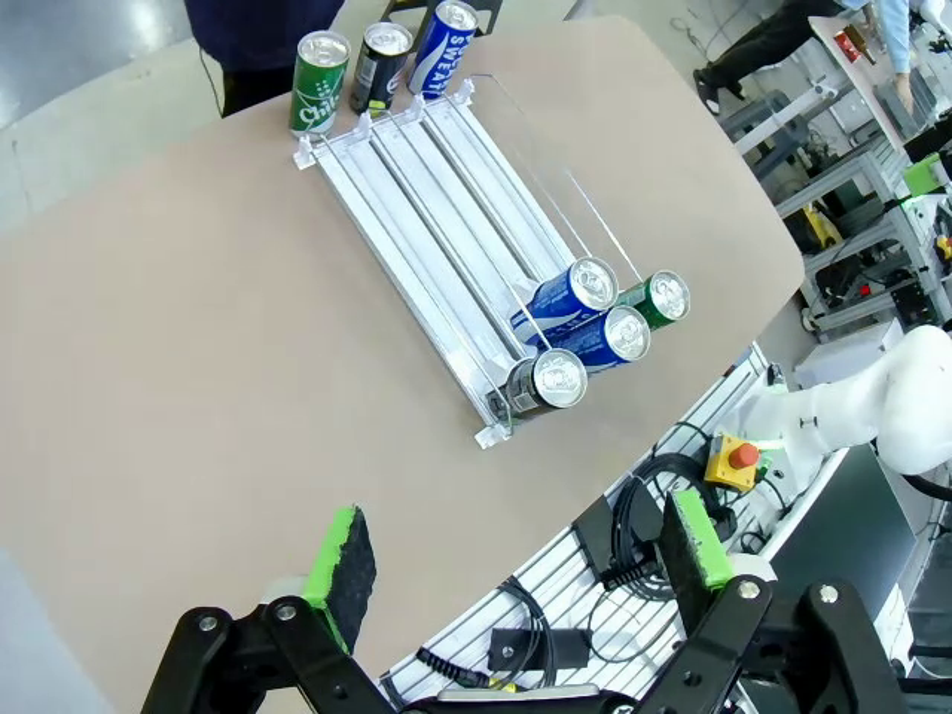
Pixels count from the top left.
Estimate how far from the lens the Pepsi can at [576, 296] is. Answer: approximately 46.9 cm
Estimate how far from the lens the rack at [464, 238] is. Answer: approximately 59.5 cm
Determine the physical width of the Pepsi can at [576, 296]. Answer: approximately 5.0 cm
